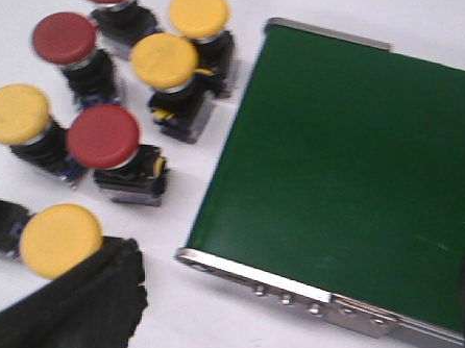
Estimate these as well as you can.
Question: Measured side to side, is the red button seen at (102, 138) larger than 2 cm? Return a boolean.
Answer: true

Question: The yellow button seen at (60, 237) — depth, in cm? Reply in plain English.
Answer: Along the camera's viewing axis, the yellow button seen at (60, 237) is 24.8 cm out.

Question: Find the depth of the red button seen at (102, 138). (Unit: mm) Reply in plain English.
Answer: The red button seen at (102, 138) lies at roughly 273 mm from the camera.

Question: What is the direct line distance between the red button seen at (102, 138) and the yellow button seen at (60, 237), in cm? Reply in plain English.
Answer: The Euclidean distance from the red button seen at (102, 138) to the yellow button seen at (60, 237) measures 5.6 cm.

